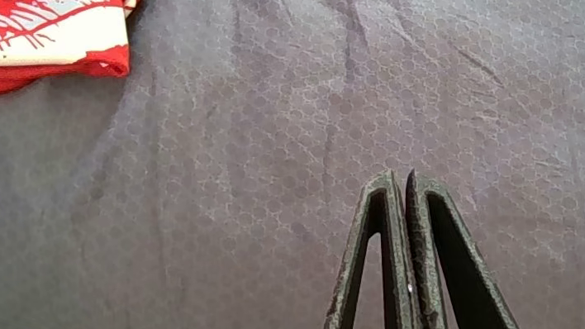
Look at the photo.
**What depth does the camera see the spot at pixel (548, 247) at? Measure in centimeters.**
Close to 23 cm.

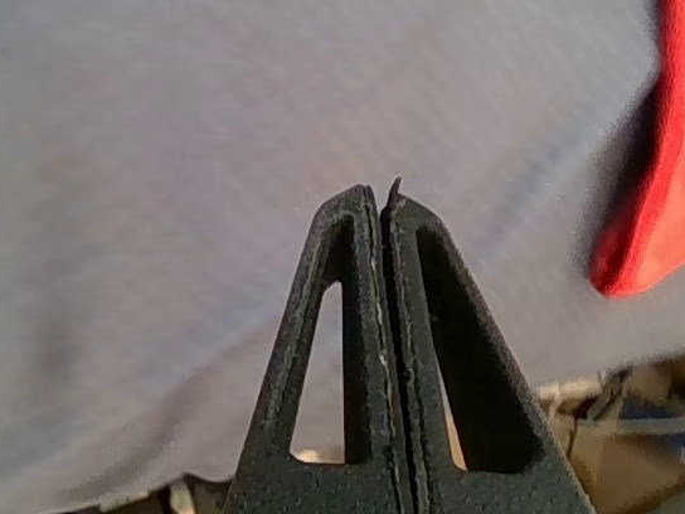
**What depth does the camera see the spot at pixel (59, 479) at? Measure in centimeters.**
Close to 22 cm.

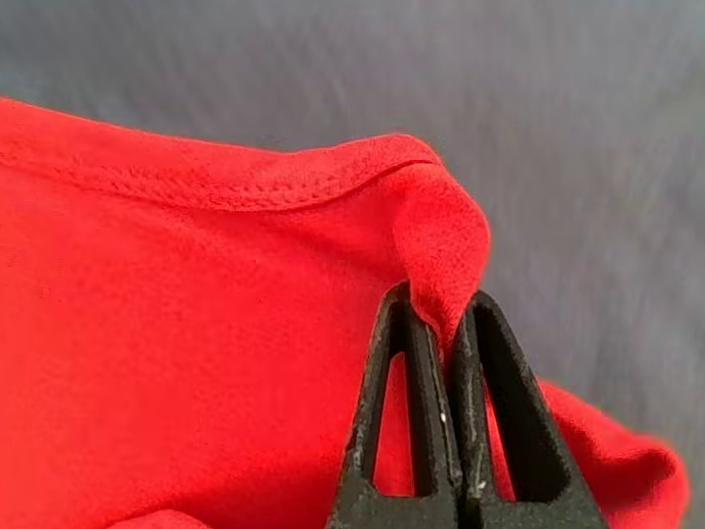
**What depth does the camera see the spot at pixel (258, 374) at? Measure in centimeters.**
Close to 17 cm.

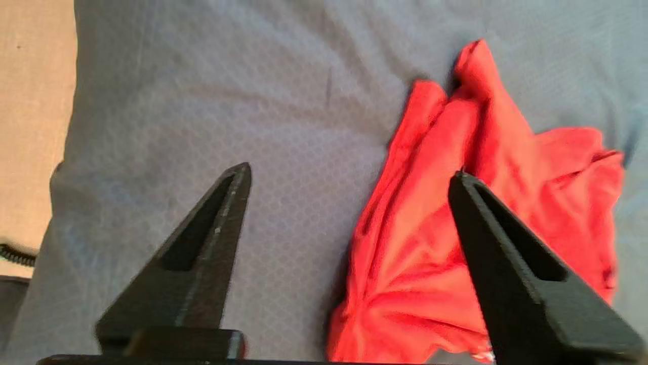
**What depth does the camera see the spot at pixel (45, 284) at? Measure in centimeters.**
Close to 18 cm.

